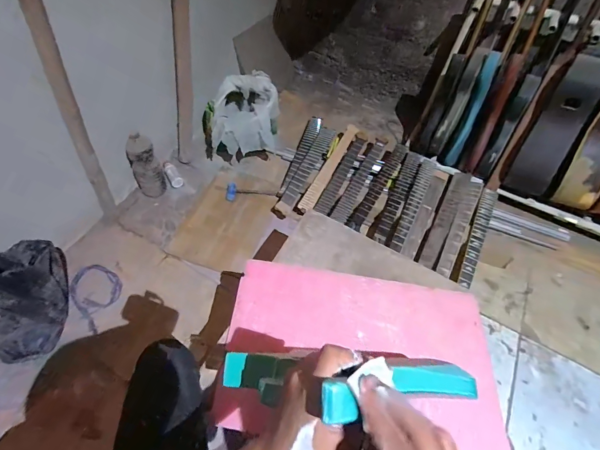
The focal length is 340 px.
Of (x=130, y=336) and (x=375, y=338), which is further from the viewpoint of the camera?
(x=130, y=336)

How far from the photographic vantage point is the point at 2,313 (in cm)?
84.6

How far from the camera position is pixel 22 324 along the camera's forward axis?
911 mm

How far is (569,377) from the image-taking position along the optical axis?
1131mm

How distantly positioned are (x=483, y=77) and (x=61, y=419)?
1765mm

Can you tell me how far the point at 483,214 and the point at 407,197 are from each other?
0.312 meters

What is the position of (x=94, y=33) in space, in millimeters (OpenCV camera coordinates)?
(-628, -584, 950)

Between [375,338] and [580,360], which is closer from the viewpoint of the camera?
[375,338]

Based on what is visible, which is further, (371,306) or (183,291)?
(183,291)

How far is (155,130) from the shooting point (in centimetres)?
134.2

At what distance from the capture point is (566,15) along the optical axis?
1.150m

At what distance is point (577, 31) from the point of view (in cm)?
116.4

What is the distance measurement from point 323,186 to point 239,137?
395 mm

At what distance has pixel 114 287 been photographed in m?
1.138

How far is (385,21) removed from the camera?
1.619 metres

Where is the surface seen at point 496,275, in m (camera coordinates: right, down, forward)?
(0.730, 0.182, 1.333)

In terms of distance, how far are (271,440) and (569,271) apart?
1.443 meters

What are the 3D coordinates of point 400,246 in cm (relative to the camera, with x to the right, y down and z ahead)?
(36.7, 7.5, 129.0)

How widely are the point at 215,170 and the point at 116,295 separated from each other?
2.268ft

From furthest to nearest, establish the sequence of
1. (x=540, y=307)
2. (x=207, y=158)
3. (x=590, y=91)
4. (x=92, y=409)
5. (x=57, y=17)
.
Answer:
1. (x=207, y=158)
2. (x=540, y=307)
3. (x=590, y=91)
4. (x=92, y=409)
5. (x=57, y=17)

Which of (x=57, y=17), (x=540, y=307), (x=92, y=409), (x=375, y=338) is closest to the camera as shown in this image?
(x=375, y=338)

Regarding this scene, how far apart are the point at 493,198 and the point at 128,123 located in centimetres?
145.7

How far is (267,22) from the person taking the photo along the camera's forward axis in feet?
5.639
